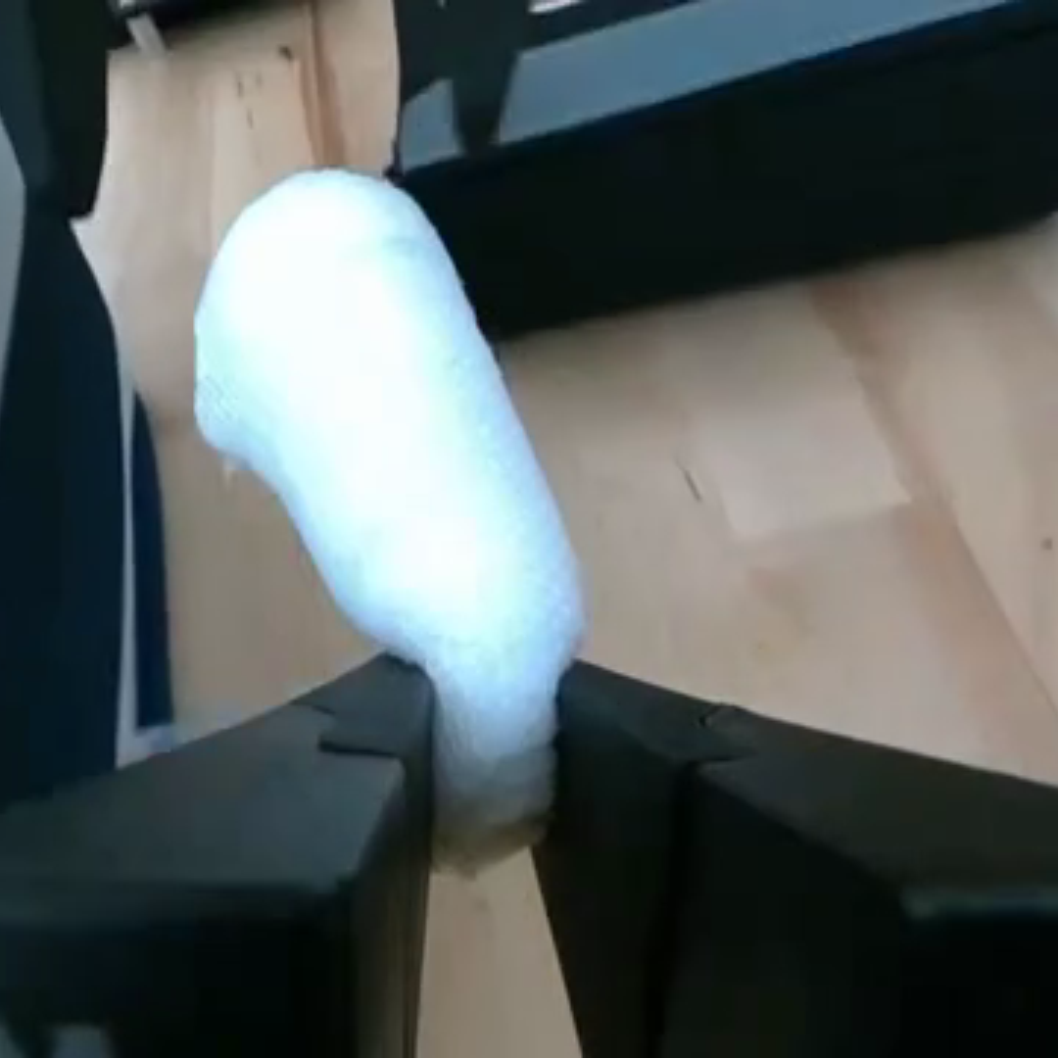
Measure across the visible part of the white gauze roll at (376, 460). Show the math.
Actual size ~ 7.6 cm
Endpoints: (259, 198), (539, 823)
Size in pixels = sqrt((539 - 259)**2 + (823 - 198)**2) = 685 px
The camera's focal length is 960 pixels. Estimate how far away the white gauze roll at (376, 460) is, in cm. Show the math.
Depth = focal length * actual size / size in pixels = 960 * 7.6 / 685 = 10.7 cm
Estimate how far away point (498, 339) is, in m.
0.279
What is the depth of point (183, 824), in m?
0.052
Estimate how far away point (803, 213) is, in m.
0.243
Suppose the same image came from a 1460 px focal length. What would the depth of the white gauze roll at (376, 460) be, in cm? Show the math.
Depth = focal length * actual size / size in pixels = 1460 * 7.6 / 685 = 16.2 cm
